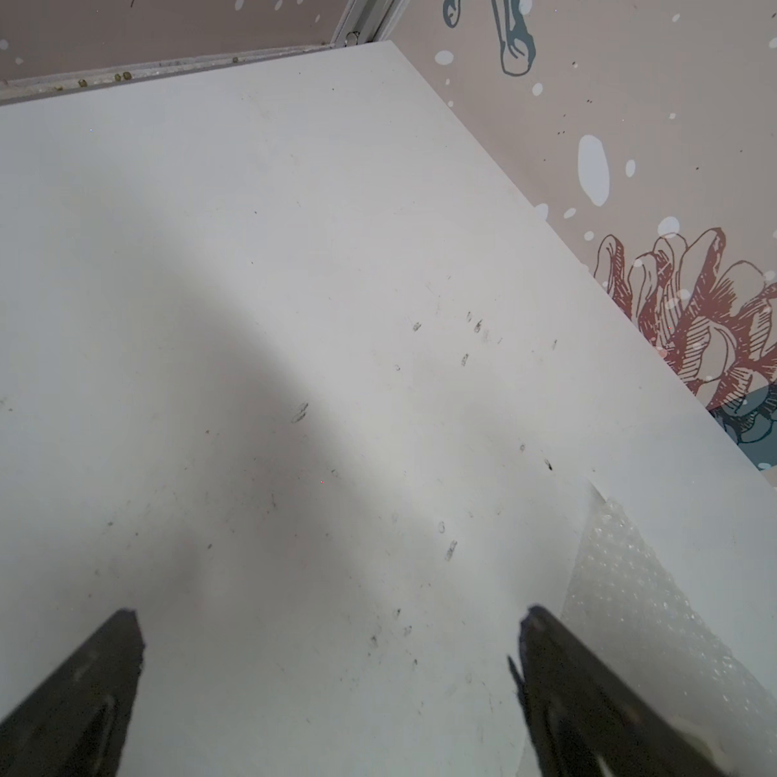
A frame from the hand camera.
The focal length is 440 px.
1. What is the lateral distance, with direction, from the gripper tips to the bubble wrap @ (629, 610)?
0.183 m right
2. Checking: how far is the bubble wrap @ (629, 610) from my camera right now?
0.263 m
